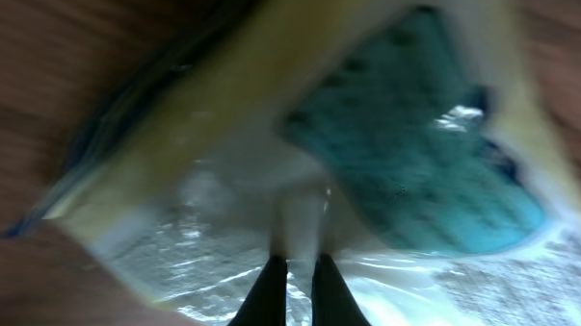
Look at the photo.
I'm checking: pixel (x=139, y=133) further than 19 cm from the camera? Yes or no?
No.
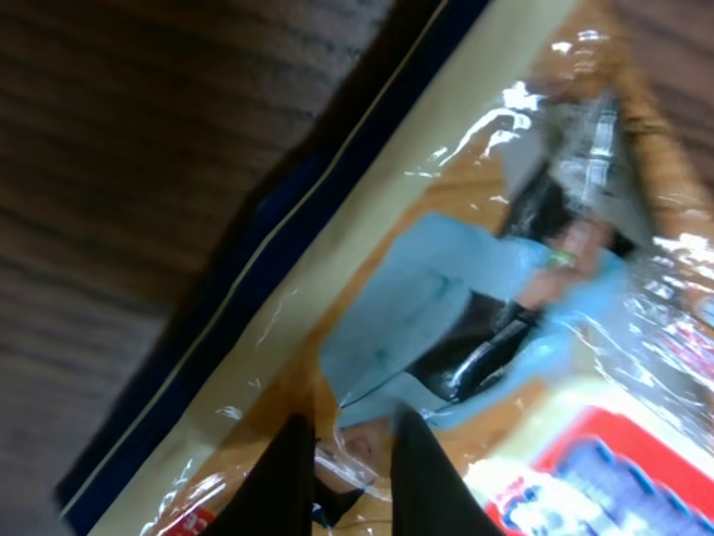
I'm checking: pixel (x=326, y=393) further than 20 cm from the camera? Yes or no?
No.
